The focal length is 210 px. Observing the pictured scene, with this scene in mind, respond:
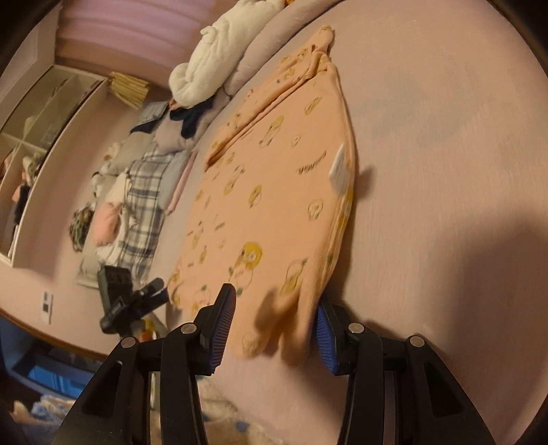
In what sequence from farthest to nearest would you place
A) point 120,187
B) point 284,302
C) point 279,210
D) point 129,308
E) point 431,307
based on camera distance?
1. point 120,187
2. point 129,308
3. point 279,210
4. point 284,302
5. point 431,307

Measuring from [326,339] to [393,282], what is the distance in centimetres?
4.5

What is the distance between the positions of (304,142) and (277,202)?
0.194ft

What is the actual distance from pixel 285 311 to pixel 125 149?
149.8 cm

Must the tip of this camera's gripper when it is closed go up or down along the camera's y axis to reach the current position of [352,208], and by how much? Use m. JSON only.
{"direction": "up", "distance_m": 0.054}

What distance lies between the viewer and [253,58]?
1.328 feet

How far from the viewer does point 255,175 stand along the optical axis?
0.723ft

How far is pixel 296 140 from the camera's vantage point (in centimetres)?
18.0

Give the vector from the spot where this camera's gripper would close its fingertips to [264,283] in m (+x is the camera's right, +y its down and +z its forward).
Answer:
(-0.009, -0.003, 0.017)

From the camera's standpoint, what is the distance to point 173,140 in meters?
0.86

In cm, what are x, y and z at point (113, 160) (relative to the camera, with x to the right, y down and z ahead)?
(-108.9, -51.0, 104.8)

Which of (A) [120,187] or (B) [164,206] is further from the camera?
(A) [120,187]

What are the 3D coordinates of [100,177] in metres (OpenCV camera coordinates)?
(-1.176, -0.389, 1.018)

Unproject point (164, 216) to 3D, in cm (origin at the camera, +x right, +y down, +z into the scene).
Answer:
(-49.5, -8.6, 85.1)

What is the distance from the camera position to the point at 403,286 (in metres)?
0.09

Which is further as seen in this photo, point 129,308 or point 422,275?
point 129,308

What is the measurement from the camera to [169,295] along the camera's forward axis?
32.6 cm

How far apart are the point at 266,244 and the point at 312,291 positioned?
6.3cm

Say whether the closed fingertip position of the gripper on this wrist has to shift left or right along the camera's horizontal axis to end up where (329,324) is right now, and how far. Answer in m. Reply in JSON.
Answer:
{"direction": "right", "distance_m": 0.022}

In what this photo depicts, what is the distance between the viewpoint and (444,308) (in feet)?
0.23

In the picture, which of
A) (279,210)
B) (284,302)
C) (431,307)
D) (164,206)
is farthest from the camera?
(164,206)

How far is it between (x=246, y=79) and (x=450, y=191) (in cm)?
61.7

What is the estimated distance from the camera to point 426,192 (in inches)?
3.57

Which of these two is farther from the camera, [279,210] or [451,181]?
[279,210]

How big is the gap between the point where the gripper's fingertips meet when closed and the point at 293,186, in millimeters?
82

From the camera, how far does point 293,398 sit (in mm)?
111

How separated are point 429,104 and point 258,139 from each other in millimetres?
203
